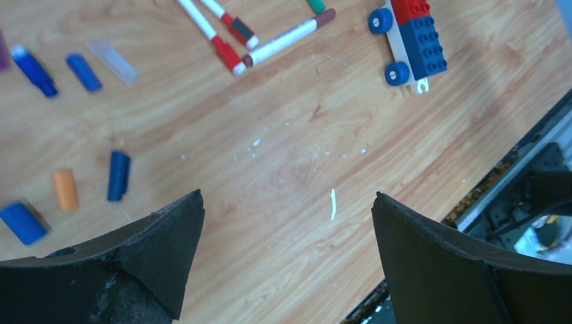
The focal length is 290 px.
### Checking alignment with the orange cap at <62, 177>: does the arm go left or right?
left

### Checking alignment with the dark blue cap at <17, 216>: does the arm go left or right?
left

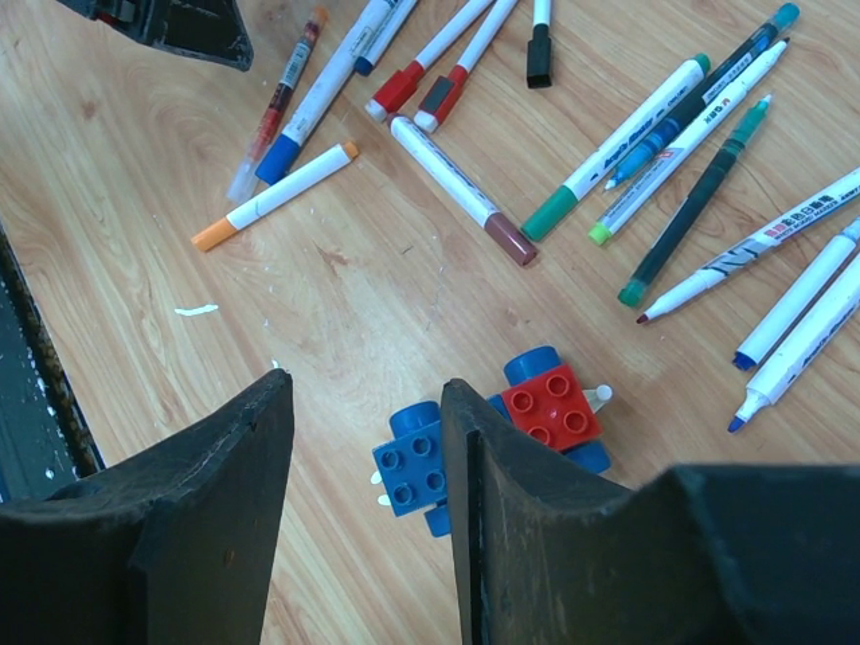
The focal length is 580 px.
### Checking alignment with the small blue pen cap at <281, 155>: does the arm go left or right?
left

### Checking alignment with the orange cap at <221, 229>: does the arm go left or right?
left

